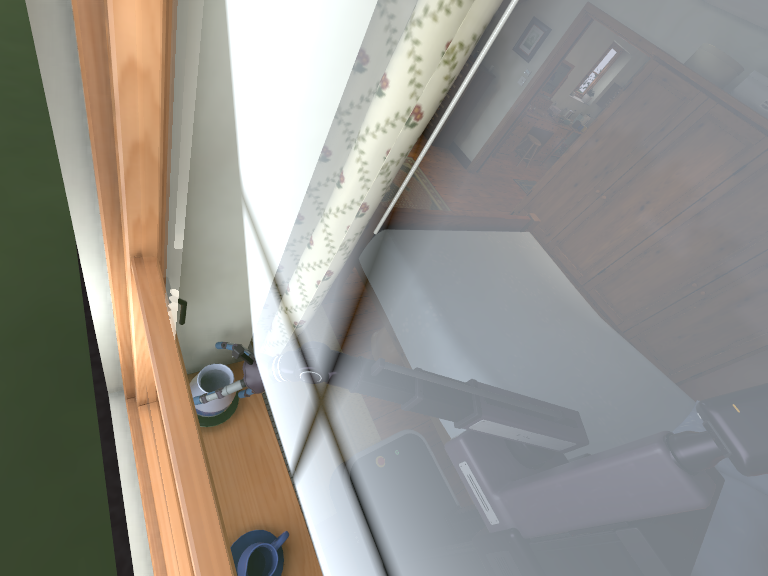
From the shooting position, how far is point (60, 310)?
13.477 ft

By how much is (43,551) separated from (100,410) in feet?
9.389

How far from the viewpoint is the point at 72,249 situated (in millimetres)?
4603

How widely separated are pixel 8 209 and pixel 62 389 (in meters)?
2.719

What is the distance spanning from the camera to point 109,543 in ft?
10.339

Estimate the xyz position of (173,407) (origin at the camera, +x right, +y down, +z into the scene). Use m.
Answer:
(-0.225, 0.128, 0.374)

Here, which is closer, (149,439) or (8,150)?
(149,439)

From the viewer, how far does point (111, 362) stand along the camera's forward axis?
757mm

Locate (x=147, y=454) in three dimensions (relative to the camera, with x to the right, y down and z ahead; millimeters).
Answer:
(-508, 357, 751)

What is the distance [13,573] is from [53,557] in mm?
236

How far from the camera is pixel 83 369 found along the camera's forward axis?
3.858m

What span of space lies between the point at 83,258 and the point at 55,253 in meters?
5.468

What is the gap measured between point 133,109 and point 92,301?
42.1 centimetres

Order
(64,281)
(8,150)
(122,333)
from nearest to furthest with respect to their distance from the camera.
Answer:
(122,333) → (64,281) → (8,150)

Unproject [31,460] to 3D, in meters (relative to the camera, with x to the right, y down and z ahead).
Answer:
(-3.274, 1.602, 3.250)

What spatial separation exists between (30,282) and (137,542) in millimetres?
5062

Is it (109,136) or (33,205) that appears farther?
(33,205)

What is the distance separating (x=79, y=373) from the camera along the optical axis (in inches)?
150.37

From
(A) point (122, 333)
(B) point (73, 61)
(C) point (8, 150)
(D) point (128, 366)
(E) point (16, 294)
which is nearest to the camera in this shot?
(B) point (73, 61)

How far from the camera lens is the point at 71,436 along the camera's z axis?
3.476 meters

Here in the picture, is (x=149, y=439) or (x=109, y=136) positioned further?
(x=149, y=439)

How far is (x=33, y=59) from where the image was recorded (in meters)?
6.380

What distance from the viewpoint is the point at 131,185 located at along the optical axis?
1.252 ft
